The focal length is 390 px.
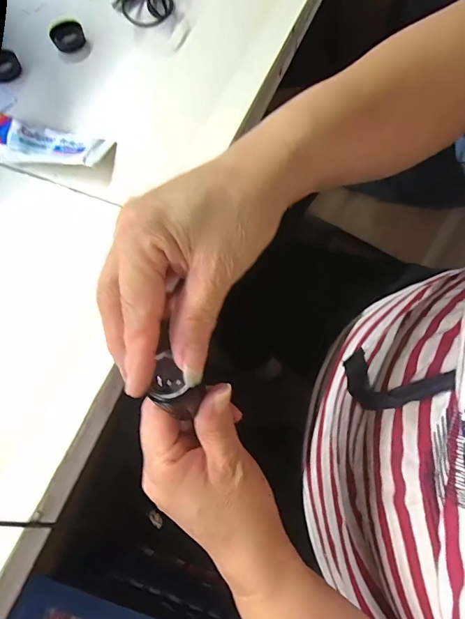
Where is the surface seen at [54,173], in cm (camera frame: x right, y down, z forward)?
(-13.8, -10.6, 30.2)

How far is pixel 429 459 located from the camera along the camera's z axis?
24.4 centimetres

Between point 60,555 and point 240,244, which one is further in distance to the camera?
point 60,555

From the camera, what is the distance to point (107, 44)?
35.0 cm

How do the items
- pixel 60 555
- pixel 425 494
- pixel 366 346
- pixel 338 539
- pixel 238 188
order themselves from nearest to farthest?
pixel 238 188
pixel 425 494
pixel 338 539
pixel 366 346
pixel 60 555

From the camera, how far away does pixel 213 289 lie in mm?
179

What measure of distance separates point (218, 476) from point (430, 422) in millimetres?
143

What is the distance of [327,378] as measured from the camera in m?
0.390

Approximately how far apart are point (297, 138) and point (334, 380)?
0.245 m

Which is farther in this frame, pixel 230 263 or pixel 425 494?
pixel 425 494

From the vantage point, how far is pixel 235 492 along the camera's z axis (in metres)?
0.203

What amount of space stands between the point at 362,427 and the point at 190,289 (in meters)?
0.195

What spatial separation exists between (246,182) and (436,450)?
0.202m

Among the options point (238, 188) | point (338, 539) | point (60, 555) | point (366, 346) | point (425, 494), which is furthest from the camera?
point (60, 555)

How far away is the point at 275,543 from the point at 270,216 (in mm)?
171

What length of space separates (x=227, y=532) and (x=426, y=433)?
0.142 metres

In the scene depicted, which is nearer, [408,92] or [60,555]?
[408,92]

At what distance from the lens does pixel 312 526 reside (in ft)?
1.149

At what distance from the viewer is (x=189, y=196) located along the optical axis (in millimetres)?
169

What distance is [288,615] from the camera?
201 millimetres

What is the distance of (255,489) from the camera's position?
0.685 feet

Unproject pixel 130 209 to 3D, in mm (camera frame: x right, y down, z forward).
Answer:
(-45, -44, 171)

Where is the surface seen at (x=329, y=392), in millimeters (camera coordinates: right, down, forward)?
(92, 79, 367)
